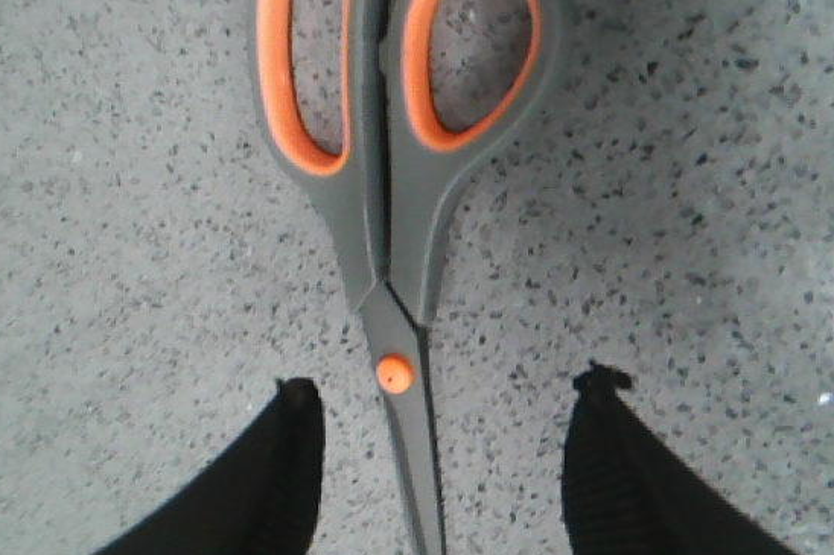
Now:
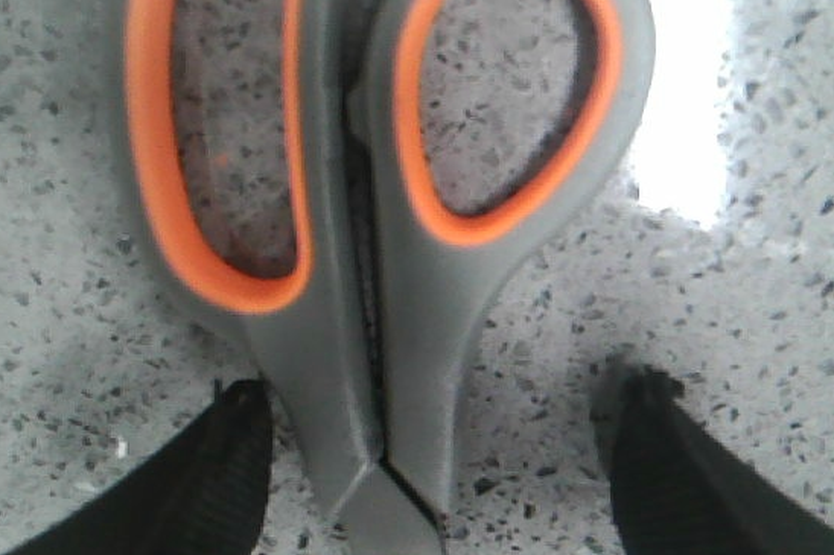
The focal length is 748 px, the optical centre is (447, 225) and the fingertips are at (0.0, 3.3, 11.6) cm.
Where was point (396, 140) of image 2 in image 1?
[402, 78]
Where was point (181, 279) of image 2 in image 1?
[280, 151]
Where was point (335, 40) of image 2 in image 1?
[374, 7]
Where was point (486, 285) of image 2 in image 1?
[451, 180]
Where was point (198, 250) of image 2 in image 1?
[292, 131]
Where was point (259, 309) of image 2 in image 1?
[320, 175]
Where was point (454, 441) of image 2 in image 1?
[428, 278]
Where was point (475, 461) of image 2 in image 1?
[451, 299]
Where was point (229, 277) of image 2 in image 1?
[308, 152]
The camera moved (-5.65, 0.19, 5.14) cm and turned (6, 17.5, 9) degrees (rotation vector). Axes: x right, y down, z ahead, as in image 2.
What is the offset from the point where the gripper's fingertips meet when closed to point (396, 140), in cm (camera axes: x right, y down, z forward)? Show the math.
Match in image 1: (402, 78)
Lens distortion: small
With the camera's turn undone = (402, 78) rotated by (-6, -17.5, -9) degrees = (146, 179)
Shift in x = 146 - 396 = -250 px
Pixels from centre = 146 - 447 = -301 px
Depth = (focal length * move right - pixels from centre * move ahead) / shift = (748 * (-5.65) - (-301) * 5.14) / (-250) = (-4226.2 - (-1547.14)) / (-250) = -2679.06 / (-250) = 10.7 cm
Right of the camera = (x - centre x) * depth / focal length = (396 - 447) * 10.7 / 748 = -0.7 cm
Down from the camera = (y - centre y) * depth / focal length = (140 - 225) * 10.7 / 748 = -1.2 cm
From the fingertips = (right, down, depth) - fingertips = (-0.7, -1.2, 10.7) - (0.0, 3.3, 11.6) = (-0.7, -4.5, -0.9) cm
Between the fingers? no
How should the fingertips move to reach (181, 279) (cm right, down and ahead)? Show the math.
Match in image 1: (280, 151)
Lens distortion: small
With the camera's turn undone = (280, 151) rotated by (-6, -17.5, -9) degrees = (11, 275)
Shift in x = 11 - 181 = -170 px
Pixels from centre = 11 - 447 = -436 px
Depth = (focal length * move right - pixels from centre * move ahead) / shift = (748 * (-5.65) - (-436) * 5.14) / (-170) = (-4226.2 - (-2241.04)) / (-170) = -1985.16 / (-170) = 11.7 cm
Right of the camera = (x - centre x) * depth / focal length = (181 - 447) * 11.7 / 748 = -4.2 cm
Down from the camera = (y - centre y) * depth / focal length = (279 - 225) * 11.7 / 748 = 0.8 cm
From the fingertips = (right, down, depth) - fingertips = (-4.2, 0.8, 11.7) - (0.0, 3.3, 11.6) = (-4.2, -2.5, 0.1) cm
Between the fingers? no
